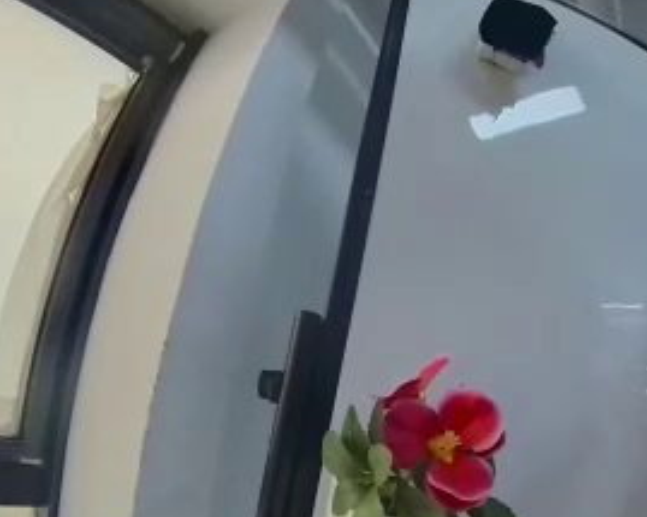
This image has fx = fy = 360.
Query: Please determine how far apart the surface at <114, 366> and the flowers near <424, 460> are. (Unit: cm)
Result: Approximately 42 centimeters.
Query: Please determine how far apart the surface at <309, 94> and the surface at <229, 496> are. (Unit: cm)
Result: Approximately 58 centimeters.
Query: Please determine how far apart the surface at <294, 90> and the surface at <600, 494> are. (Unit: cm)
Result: Approximately 63 centimeters.
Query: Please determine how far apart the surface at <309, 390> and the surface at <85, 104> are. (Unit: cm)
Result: Approximately 73 centimeters.
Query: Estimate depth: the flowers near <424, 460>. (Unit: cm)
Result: Around 15 centimeters.
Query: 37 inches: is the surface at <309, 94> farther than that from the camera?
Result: nope
